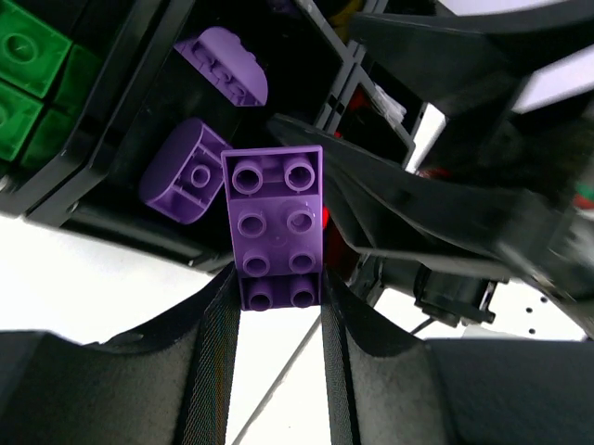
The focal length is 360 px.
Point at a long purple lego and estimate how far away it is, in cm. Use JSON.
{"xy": [273, 184], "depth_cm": 11.9}
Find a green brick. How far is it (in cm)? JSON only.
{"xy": [33, 50], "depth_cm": 16.8}
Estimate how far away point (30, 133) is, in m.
0.17
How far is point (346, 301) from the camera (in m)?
0.10
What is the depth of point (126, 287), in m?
0.26
